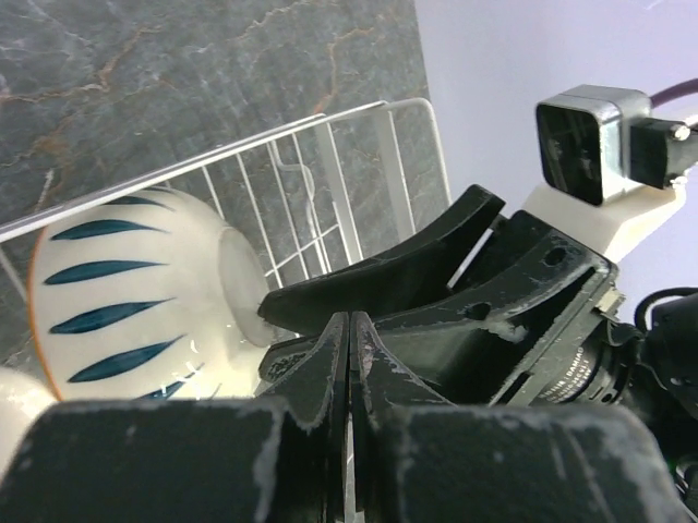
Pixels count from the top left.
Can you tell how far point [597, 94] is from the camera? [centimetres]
Its depth is about 17.3 cm.
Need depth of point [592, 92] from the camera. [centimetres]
Point [592, 92] sits about 17.5 cm away.
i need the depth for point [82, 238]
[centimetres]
About 14.8 cm from the camera.
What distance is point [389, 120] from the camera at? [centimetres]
Estimated at 28.2 cm.
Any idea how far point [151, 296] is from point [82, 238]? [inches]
About 1.2 in.
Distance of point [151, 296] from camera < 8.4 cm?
no
